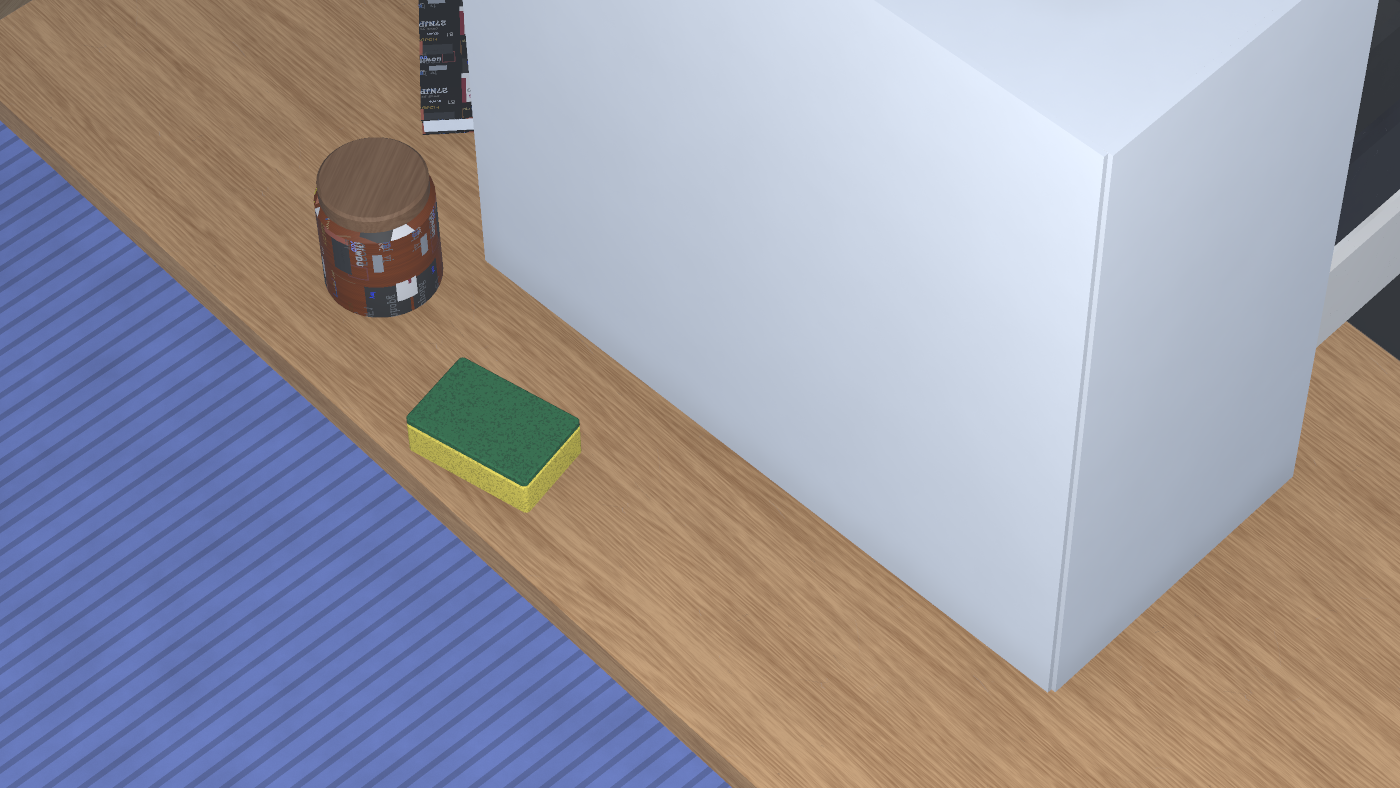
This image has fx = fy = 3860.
**How far off is the sponge at (x=494, y=434) from whoever took this picture? Reply in plain English.**
The sponge at (x=494, y=434) appears at a camera distance of 8.2 feet.

**Find the depth of the jar at (x=378, y=227). Reply in plain English.**
The distance between the lens and the jar at (x=378, y=227) is 8.3 feet.

**What is the direct line distance between the jar at (x=378, y=227) and the sponge at (x=494, y=434)? Reply in plain English.**
The actual distance between the jar at (x=378, y=227) and the sponge at (x=494, y=434) is close to 0.5 feet.

**how far away is the spot at (x=1062, y=624) from the camera in this shot
Reply in plain English.**
Looking through the camera, the spot at (x=1062, y=624) is about 7.7 feet away.

**How far does the camera sit from the spot at (x=317, y=313)? Reply in plain English.**
By my estimate, the spot at (x=317, y=313) is 8.6 feet from the camera.

**Depth reading at the spot at (x=838, y=503)? Reply in plain English.**
The spot at (x=838, y=503) sits 8.1 feet from the camera.

